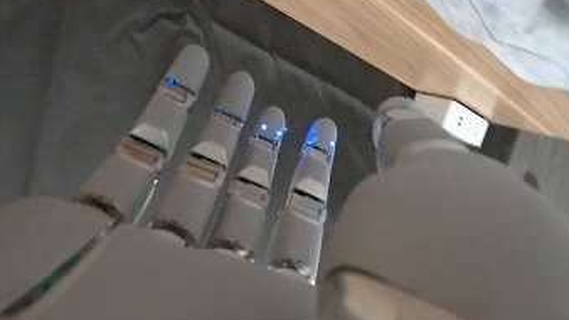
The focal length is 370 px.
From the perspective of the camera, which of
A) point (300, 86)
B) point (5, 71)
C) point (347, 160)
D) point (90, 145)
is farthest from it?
point (347, 160)

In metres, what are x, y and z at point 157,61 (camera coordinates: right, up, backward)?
(-0.132, 0.094, -0.375)

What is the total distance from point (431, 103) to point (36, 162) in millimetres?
565

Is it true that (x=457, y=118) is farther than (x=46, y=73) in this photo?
Yes

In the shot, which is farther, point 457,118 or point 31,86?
point 457,118

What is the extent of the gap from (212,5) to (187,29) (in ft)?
0.127

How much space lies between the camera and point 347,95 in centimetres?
55.4

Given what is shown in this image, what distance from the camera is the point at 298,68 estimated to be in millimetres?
488

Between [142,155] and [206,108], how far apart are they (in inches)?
12.76

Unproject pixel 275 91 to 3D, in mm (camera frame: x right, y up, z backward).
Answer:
(-13, 80, -473)

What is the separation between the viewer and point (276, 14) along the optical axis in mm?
451

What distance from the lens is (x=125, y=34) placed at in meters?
0.352

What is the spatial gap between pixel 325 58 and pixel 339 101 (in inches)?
2.55

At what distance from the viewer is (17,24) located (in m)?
0.298

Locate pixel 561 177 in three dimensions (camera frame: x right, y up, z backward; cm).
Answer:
(101.9, -5.9, -145.1)

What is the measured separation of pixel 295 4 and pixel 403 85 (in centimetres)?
28.7

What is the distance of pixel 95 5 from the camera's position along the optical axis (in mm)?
332

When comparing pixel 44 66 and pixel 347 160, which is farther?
pixel 347 160

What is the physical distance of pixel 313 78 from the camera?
0.508m

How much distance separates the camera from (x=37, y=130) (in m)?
0.322

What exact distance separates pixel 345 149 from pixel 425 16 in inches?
10.69

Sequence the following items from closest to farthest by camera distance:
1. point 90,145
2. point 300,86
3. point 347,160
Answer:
1. point 90,145
2. point 300,86
3. point 347,160

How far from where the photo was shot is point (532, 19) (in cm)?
18.7
